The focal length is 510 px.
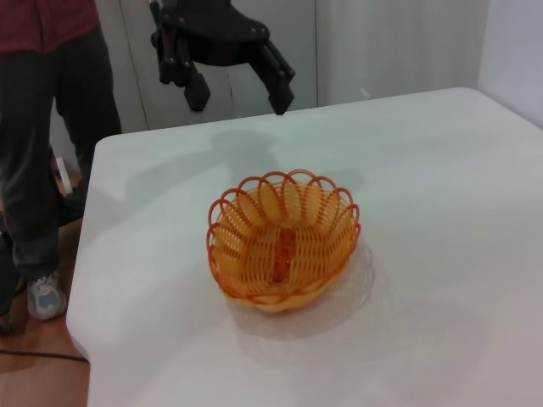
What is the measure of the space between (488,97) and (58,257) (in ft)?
4.364

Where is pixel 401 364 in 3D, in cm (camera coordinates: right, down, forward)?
(9.5, 12.1, 39.4)

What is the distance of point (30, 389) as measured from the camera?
133.8 cm

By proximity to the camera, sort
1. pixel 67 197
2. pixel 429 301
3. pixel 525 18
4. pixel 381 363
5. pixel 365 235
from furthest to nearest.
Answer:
pixel 67 197, pixel 525 18, pixel 365 235, pixel 429 301, pixel 381 363

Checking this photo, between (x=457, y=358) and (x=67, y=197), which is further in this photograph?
(x=67, y=197)

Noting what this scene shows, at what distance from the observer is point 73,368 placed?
54.67 inches

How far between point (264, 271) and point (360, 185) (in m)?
0.195

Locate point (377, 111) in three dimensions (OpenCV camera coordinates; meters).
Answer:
(0.156, -0.146, 0.800)

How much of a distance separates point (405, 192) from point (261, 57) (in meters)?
0.245

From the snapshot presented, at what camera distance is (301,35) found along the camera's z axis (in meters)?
1.998

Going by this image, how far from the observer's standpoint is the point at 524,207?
56.8 cm

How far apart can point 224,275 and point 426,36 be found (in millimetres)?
798

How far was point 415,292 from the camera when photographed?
0.459 meters

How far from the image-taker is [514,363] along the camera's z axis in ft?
1.289

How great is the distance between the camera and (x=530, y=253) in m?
0.500

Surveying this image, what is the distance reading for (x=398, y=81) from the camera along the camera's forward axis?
4.049ft

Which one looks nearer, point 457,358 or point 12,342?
point 457,358

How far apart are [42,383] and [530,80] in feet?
4.321

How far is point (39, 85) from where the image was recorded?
4.245 feet

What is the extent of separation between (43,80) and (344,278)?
1111 mm

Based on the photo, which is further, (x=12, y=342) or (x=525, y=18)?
(x=12, y=342)

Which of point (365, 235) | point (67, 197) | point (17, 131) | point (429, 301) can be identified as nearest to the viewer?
point (429, 301)

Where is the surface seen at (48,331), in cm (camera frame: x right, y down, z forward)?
(-66.5, 36.6, 151.0)
